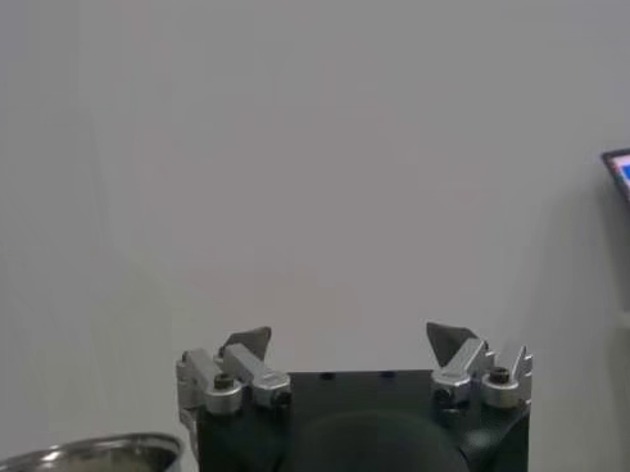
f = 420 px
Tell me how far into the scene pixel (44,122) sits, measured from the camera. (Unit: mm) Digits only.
709

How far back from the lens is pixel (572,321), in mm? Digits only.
615

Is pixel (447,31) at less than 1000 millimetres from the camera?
Yes

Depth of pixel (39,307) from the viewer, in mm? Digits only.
672

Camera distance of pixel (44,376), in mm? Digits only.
658

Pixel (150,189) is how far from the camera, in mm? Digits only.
686

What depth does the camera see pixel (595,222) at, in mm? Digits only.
630

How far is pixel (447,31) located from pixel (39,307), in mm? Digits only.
779

